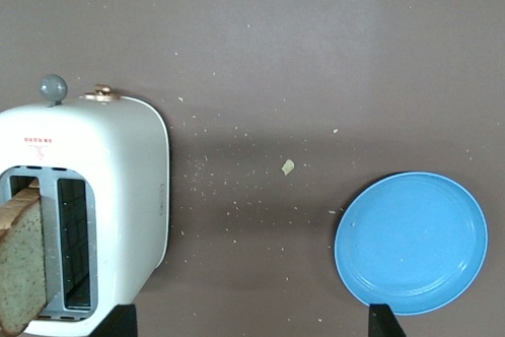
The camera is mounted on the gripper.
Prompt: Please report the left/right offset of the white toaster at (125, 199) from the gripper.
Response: left: 13.1 centimeters

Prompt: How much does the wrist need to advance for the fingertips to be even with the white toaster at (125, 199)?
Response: about 19.7 centimeters

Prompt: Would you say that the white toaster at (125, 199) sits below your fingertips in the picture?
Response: no

